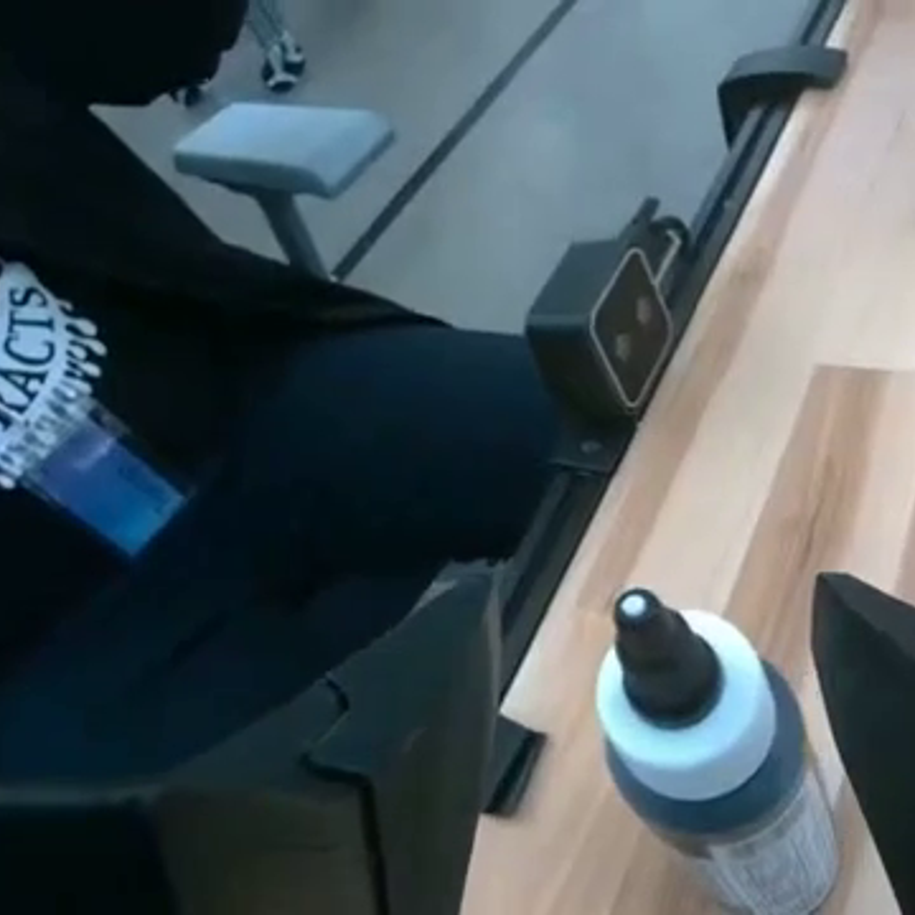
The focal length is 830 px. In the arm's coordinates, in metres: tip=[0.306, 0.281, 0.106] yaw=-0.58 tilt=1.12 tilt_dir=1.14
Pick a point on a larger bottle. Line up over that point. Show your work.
Larger bottle: pixel (707, 745)
Spot straight below the gripper: (667, 629)
Offset right in the picture ≈ 0.001 m
Offset up in the picture ≈ -0.009 m
Picture right, in the arm's axes = (cos(yaw), sin(yaw)) = (cos(-0.58), sin(-0.58)) = (0.836, -0.548)
Picture up, in the arm's axes = (-sin(yaw), cos(yaw)) = (0.548, 0.836)
Move = offset right · picture right + offset up · picture up = 0.001 · (0.836, -0.548) + (-0.009) · (0.548, 0.836) = (-0.004, -0.008) m
Target = tip + move = (0.306, 0.281) + (-0.004, -0.008) = (0.302, 0.273) m
Distance to move = √((-0.004)² + (-0.008)²) = 0.009 m
Lined up before the move (within 0.02 m)? 0.009 < 0.02, so yes
